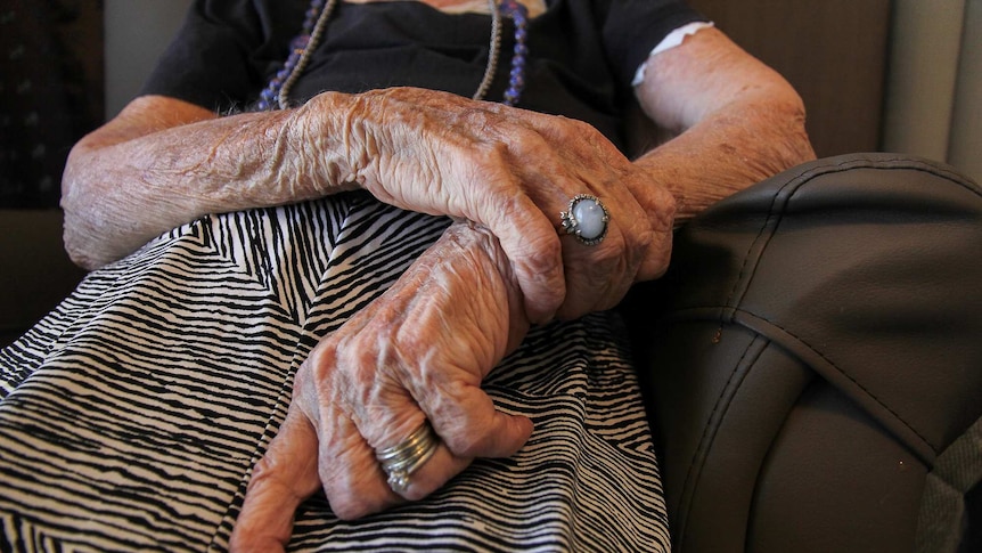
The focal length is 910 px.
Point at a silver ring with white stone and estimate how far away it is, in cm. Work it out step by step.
Location: (408, 456)
Opposite edges: (389, 485), (432, 427)
Size in pixels = √((432 - 389)² + (485 - 427)²) = 72 px
Physical size ≈ 2.1 cm
Depth = focal length · physical size / size in pixels = 910 · 2.1 / 72 = 26.5 cm
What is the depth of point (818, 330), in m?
0.291
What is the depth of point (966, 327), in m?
0.291
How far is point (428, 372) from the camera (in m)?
0.271
